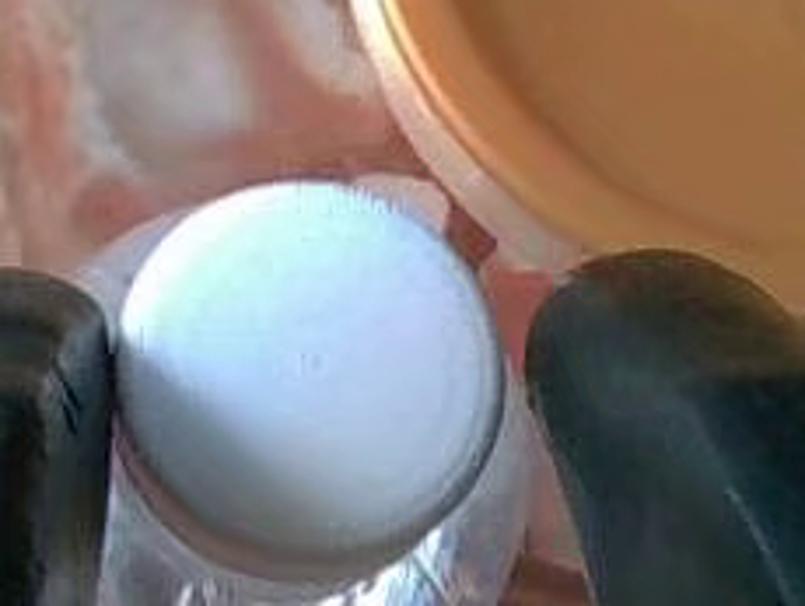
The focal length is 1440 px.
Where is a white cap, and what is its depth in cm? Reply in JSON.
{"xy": [306, 338], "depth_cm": 9.8}
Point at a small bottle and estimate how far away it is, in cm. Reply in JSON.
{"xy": [323, 418], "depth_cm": 9.7}
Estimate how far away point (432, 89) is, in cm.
20.0
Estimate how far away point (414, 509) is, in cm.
9.5
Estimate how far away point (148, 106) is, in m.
0.256
